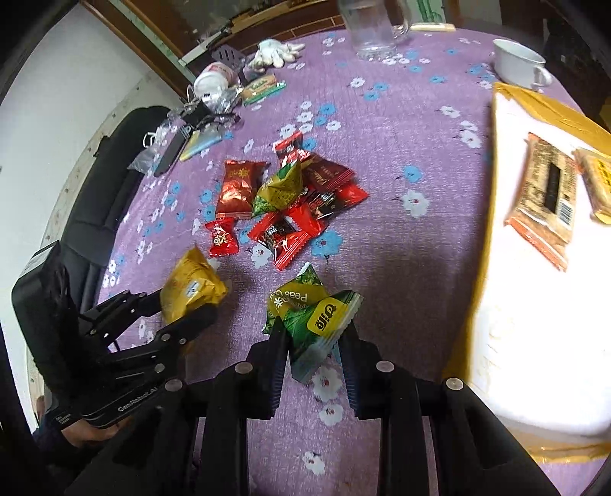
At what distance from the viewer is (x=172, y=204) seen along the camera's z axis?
1.074 feet

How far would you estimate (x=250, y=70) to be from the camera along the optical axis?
0.394 meters

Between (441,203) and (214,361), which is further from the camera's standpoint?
(214,361)

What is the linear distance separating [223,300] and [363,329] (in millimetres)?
135

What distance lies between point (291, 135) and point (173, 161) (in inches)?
11.24

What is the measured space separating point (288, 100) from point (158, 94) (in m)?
1.687

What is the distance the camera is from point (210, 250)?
228 mm

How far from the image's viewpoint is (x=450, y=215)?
0.529ft

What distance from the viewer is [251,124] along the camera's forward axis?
0.314 metres

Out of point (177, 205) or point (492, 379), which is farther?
point (177, 205)

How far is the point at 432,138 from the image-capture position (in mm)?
190

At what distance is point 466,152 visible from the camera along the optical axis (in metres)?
0.171

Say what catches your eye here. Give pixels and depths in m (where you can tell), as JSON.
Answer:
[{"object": "green pea bag", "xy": [309, 324], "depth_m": 0.106}, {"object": "yellow cracker bag", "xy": [191, 286], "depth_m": 0.156}, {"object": "box", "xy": [508, 103]}]

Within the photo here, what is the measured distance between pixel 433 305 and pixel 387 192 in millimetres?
103

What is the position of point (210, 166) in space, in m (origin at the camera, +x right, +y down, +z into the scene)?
(-0.144, -0.137, 0.293)

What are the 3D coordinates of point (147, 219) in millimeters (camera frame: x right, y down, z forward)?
(-299, -79, 348)

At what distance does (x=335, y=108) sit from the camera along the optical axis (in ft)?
0.845

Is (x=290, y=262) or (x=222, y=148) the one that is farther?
(x=222, y=148)
